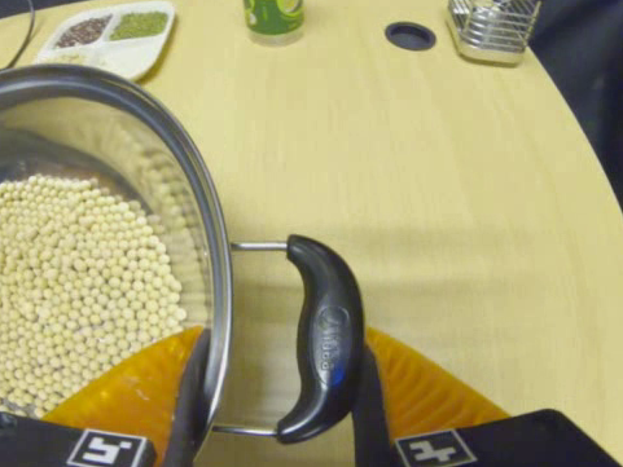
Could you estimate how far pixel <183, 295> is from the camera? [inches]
7.3 inches.
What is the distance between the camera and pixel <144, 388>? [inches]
3.9 inches.
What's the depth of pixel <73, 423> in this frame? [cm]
7.7 centimeters.
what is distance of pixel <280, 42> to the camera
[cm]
38.1 centimeters.
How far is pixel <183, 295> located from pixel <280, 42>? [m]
0.322 meters.
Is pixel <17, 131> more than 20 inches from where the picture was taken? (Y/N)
N.
